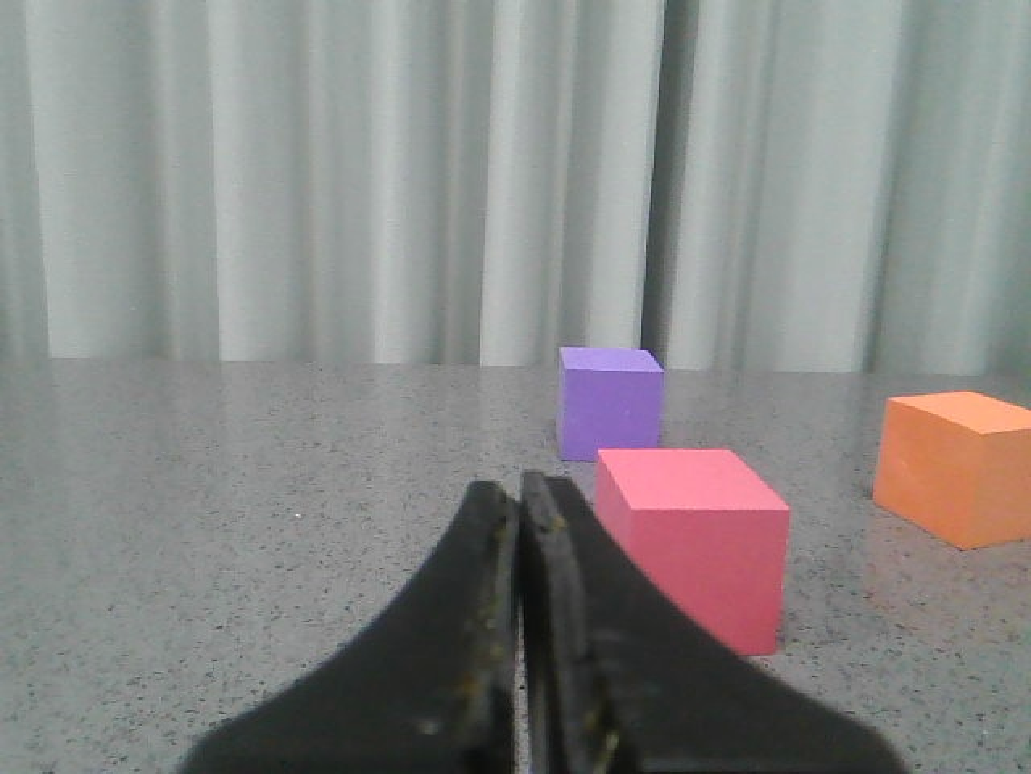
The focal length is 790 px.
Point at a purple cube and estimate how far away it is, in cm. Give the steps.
Pixel: (609, 387)
Edge pixels: (560, 403), (661, 406)
Span in the image = √((661 − 560)² + (406 − 403)²) = 101 px
Physical span ≈ 6.3 cm
Depth = focal length × physical span ÷ span in the image = 790 × 6.3 ÷ 101 = 49.3 cm
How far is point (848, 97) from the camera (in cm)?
69.6
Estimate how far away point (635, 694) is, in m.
0.063
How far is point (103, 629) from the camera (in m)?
0.307
